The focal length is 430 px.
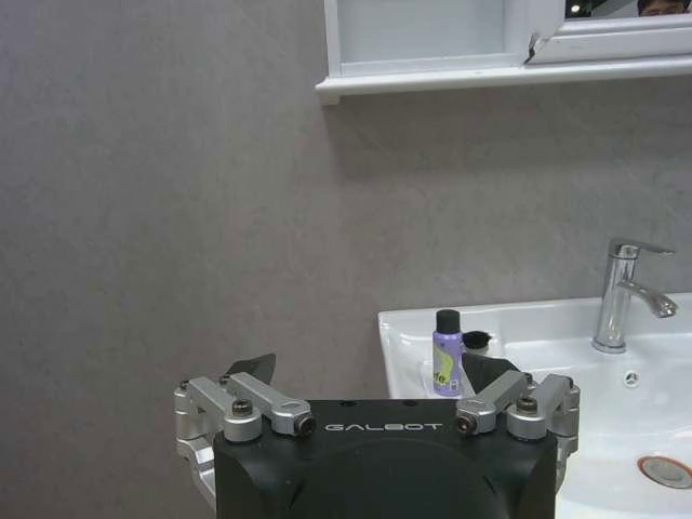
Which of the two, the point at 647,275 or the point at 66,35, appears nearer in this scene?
the point at 66,35

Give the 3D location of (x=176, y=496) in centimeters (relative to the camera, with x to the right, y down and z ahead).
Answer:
(-35.1, 47.6, 87.1)

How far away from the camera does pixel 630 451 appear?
2.131 ft

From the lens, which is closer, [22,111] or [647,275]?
[22,111]

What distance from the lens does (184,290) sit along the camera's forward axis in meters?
0.761

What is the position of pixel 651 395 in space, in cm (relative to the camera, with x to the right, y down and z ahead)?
(48.5, 20.8, 67.5)

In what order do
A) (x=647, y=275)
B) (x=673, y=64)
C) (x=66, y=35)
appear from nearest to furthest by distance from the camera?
(x=673, y=64) < (x=66, y=35) < (x=647, y=275)

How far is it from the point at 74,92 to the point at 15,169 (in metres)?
0.165

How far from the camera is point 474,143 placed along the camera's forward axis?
0.711 m

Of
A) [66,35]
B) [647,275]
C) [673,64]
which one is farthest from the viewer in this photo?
[647,275]

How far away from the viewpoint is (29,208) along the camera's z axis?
719 mm

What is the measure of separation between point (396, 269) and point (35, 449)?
78.3 cm

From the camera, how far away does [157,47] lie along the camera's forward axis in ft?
2.193

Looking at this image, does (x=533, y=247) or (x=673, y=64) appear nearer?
(x=673, y=64)

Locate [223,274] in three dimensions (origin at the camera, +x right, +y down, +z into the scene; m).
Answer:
(-0.220, 0.016, 0.757)

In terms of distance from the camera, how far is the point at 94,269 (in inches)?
29.39

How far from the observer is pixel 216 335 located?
0.784 metres

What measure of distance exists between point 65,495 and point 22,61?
2.664 feet

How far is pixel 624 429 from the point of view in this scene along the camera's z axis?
2.195ft

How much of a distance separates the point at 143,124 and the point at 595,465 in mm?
881

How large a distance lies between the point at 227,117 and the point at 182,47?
4.91 inches

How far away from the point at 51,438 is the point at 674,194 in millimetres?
1235

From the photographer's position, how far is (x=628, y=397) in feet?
2.219
